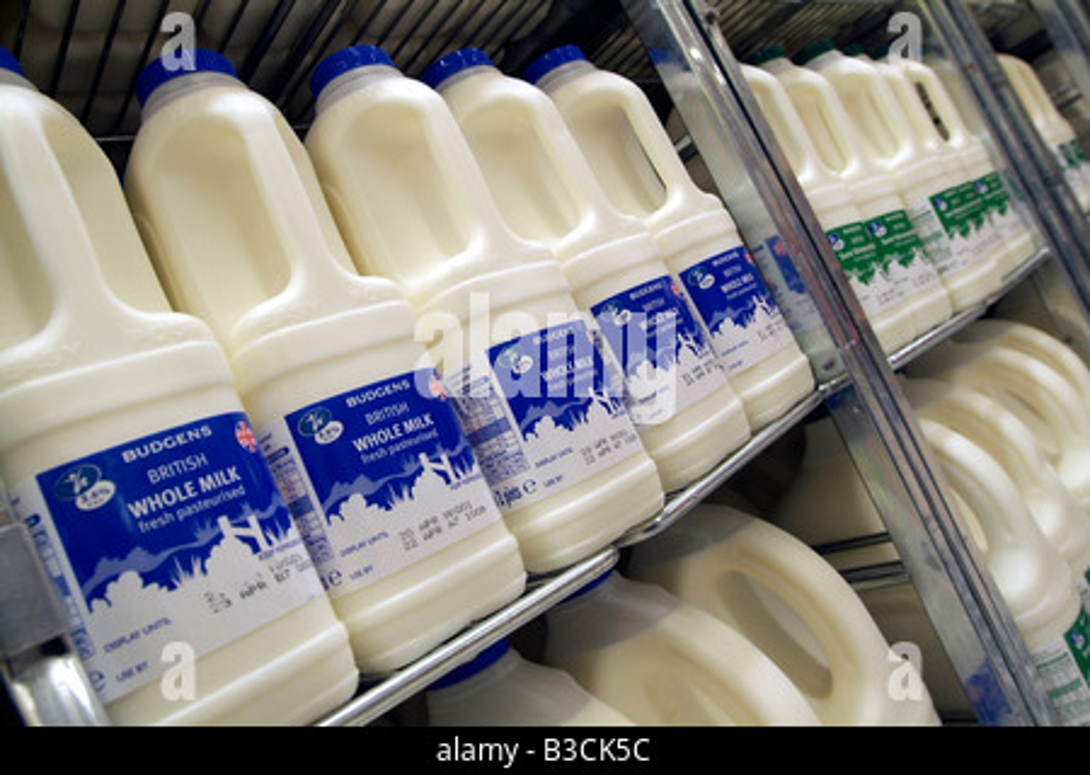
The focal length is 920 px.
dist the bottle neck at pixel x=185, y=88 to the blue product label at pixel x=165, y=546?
0.198m.
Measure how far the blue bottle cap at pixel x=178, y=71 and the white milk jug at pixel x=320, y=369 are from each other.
0.150m.
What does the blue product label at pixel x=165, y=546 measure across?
0.079m.
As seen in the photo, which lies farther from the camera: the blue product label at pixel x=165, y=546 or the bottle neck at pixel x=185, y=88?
The bottle neck.
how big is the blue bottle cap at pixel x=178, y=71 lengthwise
0.040m.
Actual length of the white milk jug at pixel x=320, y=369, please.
0.247m.
